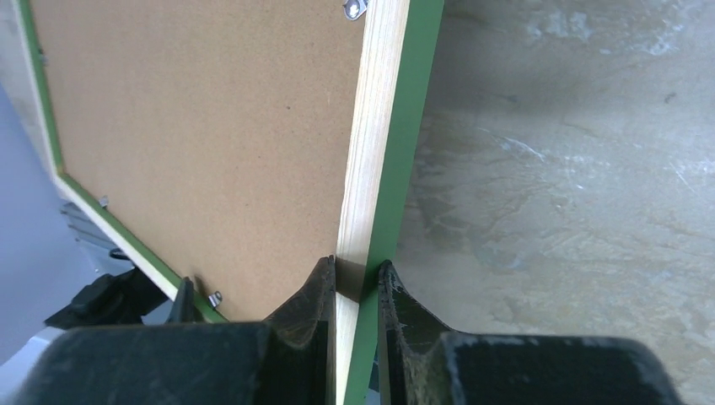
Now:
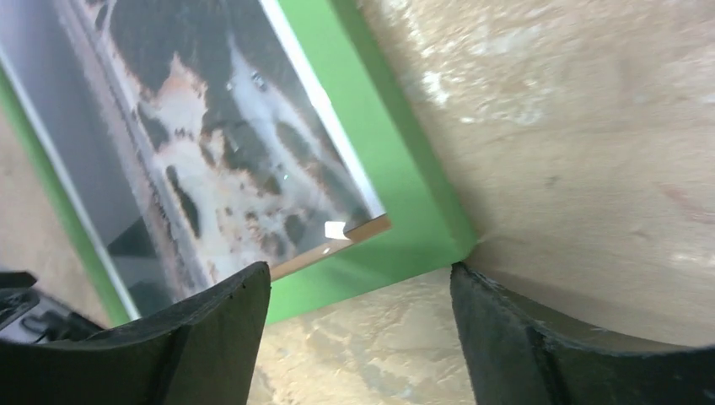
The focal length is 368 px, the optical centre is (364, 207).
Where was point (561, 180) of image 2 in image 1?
[675, 99]
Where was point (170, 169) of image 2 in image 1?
hidden
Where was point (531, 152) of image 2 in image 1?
[654, 78]
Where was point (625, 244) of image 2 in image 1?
out of view
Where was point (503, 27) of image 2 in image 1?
out of view
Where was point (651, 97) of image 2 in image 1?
out of view
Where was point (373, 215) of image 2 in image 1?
moved
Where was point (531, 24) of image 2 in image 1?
out of view
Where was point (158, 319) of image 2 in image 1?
on the gripper
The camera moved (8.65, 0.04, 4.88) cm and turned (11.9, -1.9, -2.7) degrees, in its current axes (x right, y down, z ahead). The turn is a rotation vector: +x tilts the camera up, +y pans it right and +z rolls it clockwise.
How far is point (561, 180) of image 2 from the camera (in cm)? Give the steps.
Same point in image 1: (675, 99)
Lens distortion: small
With the camera's turn undone = (675, 99) rotated by (-11.9, 1.9, 2.7) degrees = (688, 191)
Parallax in x = 688 − 561 = 127 px
Pixels from centre = 688 − 364 = 324 px
Depth = (focal length × move right − pixels from centre × move ahead) ÷ parallax = (368 × 8.65 − 324 × 4.88) ÷ 127 = (3183.2 − 1581.12) ÷ 127 = 1602.08 ÷ 127 = 12.6 cm
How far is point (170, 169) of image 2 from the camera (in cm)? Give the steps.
Same point in image 1: hidden, so can't triangulate
Depth ≈ 23.0 cm
